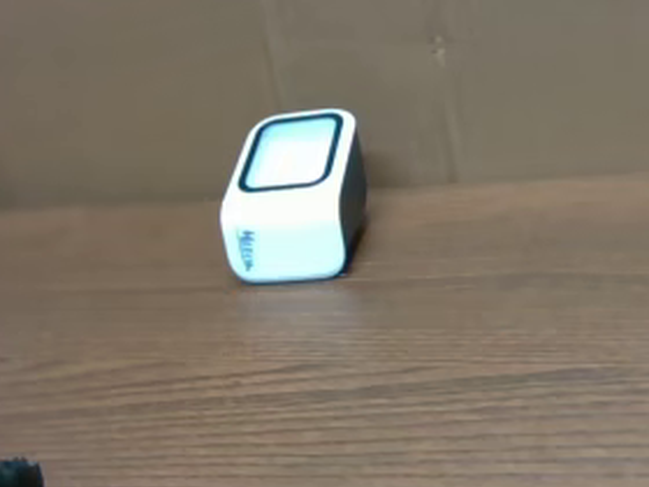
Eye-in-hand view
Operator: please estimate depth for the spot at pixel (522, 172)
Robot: 61.5cm.
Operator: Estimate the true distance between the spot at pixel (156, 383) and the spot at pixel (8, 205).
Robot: 47.6cm.
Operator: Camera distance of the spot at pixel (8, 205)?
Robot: 86.0cm.
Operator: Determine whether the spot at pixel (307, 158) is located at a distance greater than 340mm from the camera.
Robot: Yes.
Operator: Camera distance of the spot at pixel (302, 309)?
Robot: 51.0cm.
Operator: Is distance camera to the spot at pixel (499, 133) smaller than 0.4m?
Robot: No.
